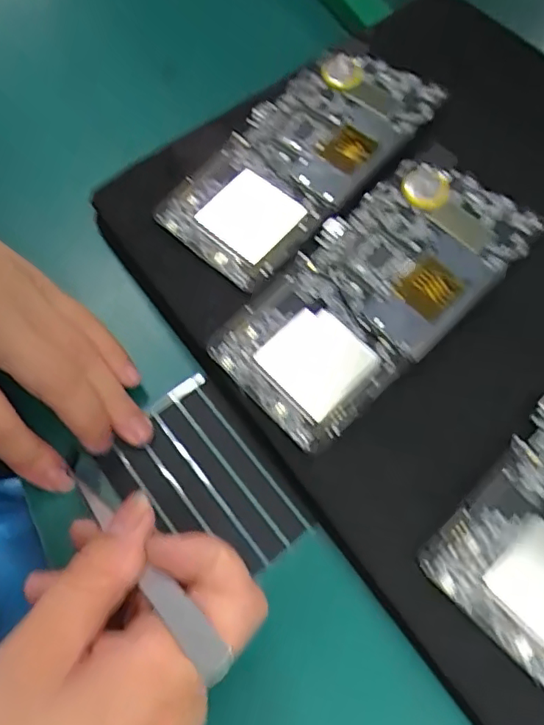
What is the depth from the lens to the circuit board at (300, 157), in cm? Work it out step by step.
Opposite edges: (198, 257), (392, 67)
Real span parallel to the image plane ≈ 14.6 cm
Apparent span = √((392 - 198)² + (257 - 67)²) = 272 px
Focal length ≈ 570 px
Distance from the camera = focal length × real span / apparent span = 570 × 14.6 / 272 = 30.6 cm
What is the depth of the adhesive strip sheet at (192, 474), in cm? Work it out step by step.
Opposite edges: (152, 410), (276, 555)
Real span parallel to the image plane ≈ 8.9 cm
Apparent span = √((276 - 152)² + (555 - 410)²) = 191 px
Distance from the camera = focal length × real span / apparent span = 570 × 8.9 / 191 = 26.6 cm
